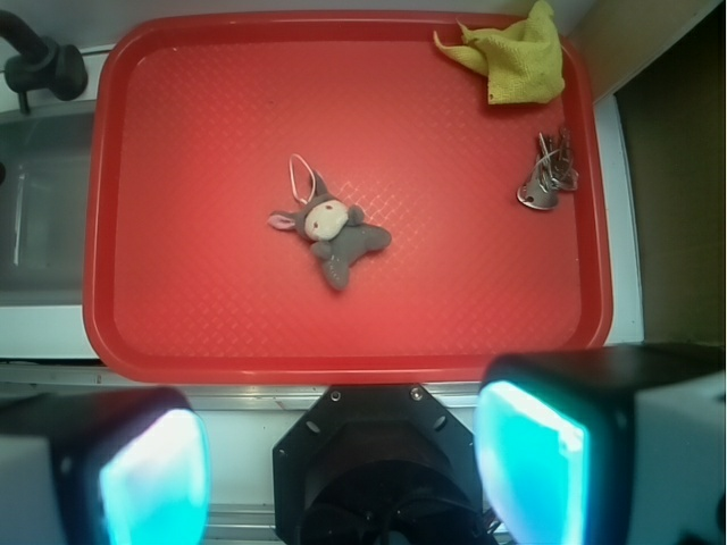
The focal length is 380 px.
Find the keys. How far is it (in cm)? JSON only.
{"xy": [545, 175], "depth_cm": 29.9}
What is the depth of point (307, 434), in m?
0.270
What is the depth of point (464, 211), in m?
0.302
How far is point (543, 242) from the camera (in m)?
0.301
